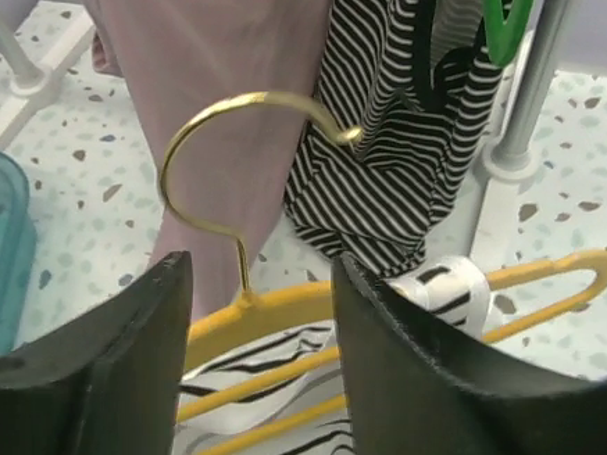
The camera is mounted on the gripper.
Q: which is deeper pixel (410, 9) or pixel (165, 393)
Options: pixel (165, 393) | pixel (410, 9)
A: pixel (410, 9)
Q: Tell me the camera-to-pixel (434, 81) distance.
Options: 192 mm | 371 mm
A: 371 mm
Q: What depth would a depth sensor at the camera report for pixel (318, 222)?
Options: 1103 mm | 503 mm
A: 503 mm
